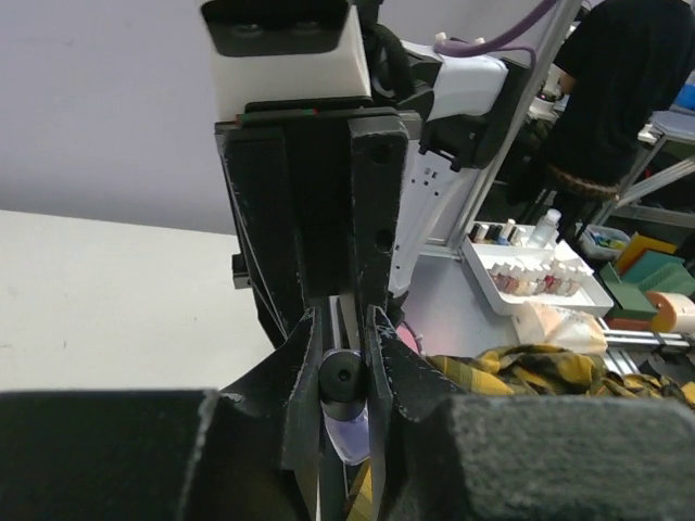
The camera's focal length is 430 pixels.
<question>The point at (630, 17) is how far from the camera in centimetres?</question>
<answer>143.0</answer>
<question>What's the distance to the point at (86, 207) from the camera position in centimetres?</question>
<answer>80.9</answer>
<question>Depth reading at the point at (659, 72) in centimetres?</question>
<answer>148.6</answer>
<question>What is the direct line distance between the point at (199, 371) and the point at (632, 177) in centimetres?</question>
<answer>238.5</answer>
<question>Camera distance of the point at (181, 103) in centimetres?</question>
<answer>70.7</answer>
<question>How far is the point at (413, 30) from where the picture was taken in centimetres?</question>
<answer>67.3</answer>
<question>distance camera the point at (199, 371)
Use centimetres.</question>
<answer>59.9</answer>
<question>Quick one: depth of the point at (632, 177) in centimetres?</question>
<answer>218.2</answer>
